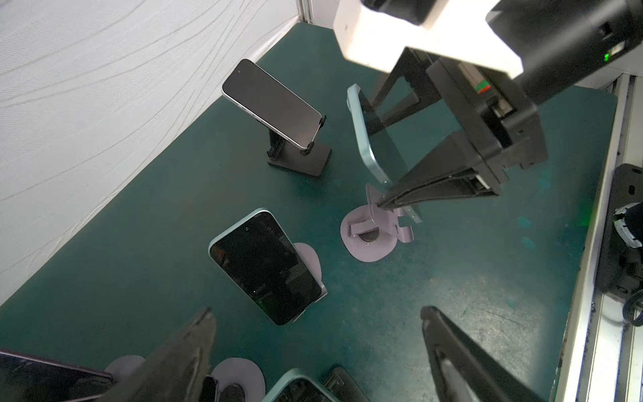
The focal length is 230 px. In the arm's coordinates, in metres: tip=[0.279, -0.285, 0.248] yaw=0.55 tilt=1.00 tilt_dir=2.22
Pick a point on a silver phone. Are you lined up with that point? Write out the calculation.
Silver phone: at (271, 104)
Spot straight below the gripper: (342, 328)
Error right in the image ≈ -0.081 m
Error up in the image ≈ 0.275 m
Image right, in the arm's axes = (cos(yaw), sin(yaw)) = (cos(0.55), sin(0.55)) = (0.853, 0.523)
Image up, in the arm's axes = (-sin(yaw), cos(yaw)) = (-0.523, 0.853)
Move = error right × image right + error up × image up = -0.081 × (0.853, 0.523) + 0.275 × (-0.523, 0.853) = (-0.213, 0.192) m
Target = tip + move = (0.279, -0.285) + (-0.213, 0.192) = (0.066, -0.093) m
Distance to move = √((-0.213)² + 0.192²) = 0.287 m
Lined up (within 0.02 m)? 0.287 ≥ 0.02, so no
